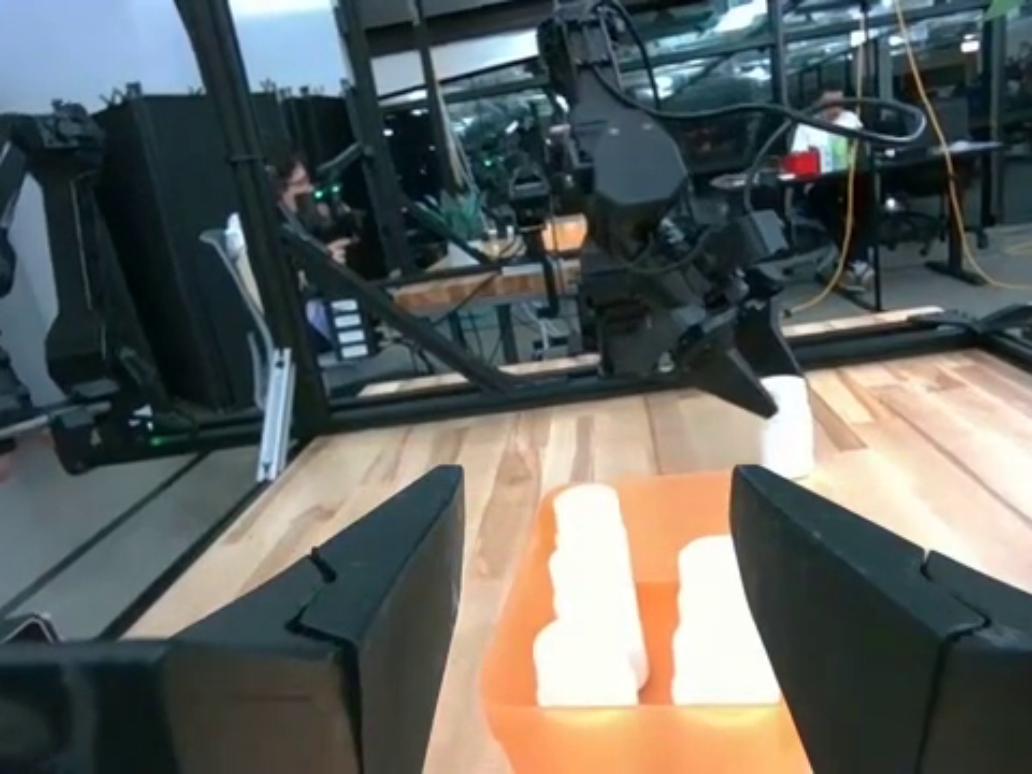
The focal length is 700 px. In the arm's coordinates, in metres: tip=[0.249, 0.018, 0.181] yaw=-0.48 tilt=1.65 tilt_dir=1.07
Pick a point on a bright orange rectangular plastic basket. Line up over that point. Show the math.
Bright orange rectangular plastic basket: at (658, 738)
Spot straight below the gripper: below the picture
Offset right in the picture ≈ 0.001 m
Offset up in the picture ≈ 0.103 m
Picture right, in the arm's axes = (cos(yaw), sin(yaw)) = (cos(-0.48), sin(-0.48)) = (0.887, -0.462)
Picture up, in the arm's axes = (-sin(yaw), cos(yaw)) = (0.462, 0.887)
Move = offset right × picture right + offset up × picture up = 0.001 × (0.887, -0.462) + 0.103 × (0.462, 0.887) = (0.048, 0.091) m
New position = tip + move = (0.249, 0.018) + (0.048, 0.091) = (0.297, 0.109) m
Length of the move = √(0.048² + 0.091²) = 0.103 m
Lined up before the move (within 0.02 m)? 0.103 ≥ 0.02, so no
